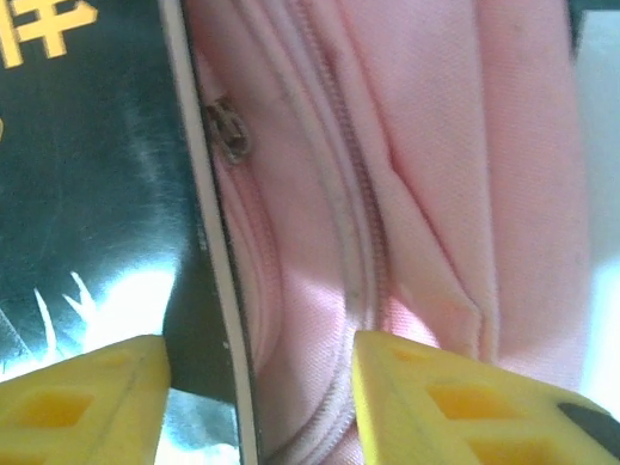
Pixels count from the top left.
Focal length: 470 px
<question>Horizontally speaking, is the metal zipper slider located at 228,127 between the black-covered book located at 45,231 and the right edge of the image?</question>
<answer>yes</answer>
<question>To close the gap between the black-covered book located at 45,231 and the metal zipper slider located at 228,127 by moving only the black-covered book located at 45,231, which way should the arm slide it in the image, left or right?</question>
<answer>right</answer>
